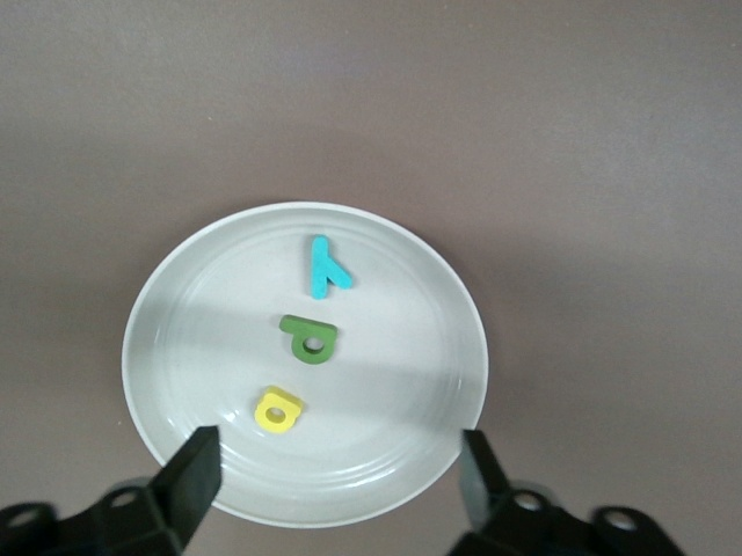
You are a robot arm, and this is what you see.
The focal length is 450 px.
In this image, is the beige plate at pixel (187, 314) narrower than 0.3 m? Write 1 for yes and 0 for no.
1

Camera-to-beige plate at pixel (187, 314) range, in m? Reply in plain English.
I'd estimate 0.25 m.

